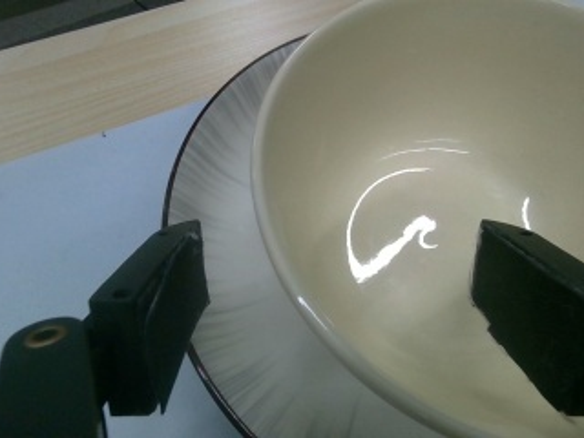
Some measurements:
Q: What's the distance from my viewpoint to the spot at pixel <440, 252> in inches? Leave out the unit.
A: 5.8
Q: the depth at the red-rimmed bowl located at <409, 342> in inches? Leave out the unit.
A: Red-rimmed bowl not visible.
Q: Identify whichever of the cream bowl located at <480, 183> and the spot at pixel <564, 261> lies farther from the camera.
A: cream bowl located at <480, 183>
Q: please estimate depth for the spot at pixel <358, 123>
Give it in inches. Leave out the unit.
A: 5.2
